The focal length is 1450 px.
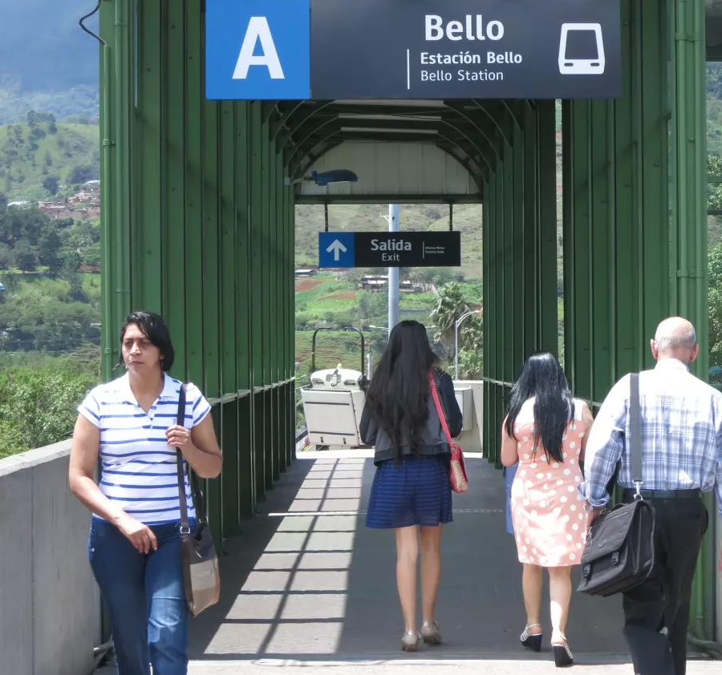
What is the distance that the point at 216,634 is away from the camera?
8.32m

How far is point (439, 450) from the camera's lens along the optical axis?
301 inches

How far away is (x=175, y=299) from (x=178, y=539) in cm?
586

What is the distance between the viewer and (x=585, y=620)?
875 cm

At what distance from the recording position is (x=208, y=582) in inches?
200

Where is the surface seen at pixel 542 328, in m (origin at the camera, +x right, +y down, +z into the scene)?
(2.18, -0.11, 17.35)

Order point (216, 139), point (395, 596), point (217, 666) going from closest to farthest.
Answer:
point (217, 666) < point (395, 596) < point (216, 139)

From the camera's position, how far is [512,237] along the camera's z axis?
788 inches

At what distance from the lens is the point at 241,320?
1574 centimetres

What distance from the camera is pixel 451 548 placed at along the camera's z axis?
40.4 feet

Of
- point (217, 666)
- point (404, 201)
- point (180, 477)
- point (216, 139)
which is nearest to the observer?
point (180, 477)

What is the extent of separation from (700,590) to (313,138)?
1619 cm

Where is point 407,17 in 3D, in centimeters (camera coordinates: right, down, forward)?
(25, -173, 783)

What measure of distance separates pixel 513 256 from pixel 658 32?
993 cm

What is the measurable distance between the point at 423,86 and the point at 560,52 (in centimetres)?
77

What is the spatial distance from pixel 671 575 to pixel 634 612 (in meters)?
0.20

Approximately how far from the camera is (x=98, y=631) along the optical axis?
24.0 ft

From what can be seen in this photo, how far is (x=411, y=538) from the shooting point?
769 centimetres

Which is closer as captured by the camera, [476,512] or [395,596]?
[395,596]

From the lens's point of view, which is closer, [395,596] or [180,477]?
[180,477]

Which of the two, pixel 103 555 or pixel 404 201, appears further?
pixel 404 201

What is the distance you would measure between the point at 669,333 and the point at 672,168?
377 cm

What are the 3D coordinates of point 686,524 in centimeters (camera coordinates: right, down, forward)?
(122, 70, 542)
